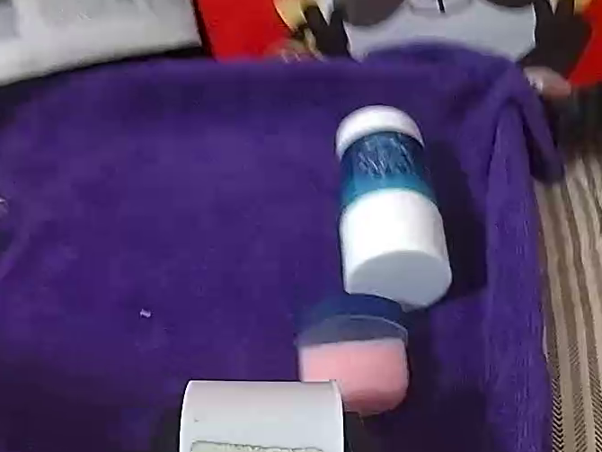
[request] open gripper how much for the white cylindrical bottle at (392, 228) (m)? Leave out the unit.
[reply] 0.033
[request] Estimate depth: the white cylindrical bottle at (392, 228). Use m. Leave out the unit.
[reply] 0.172
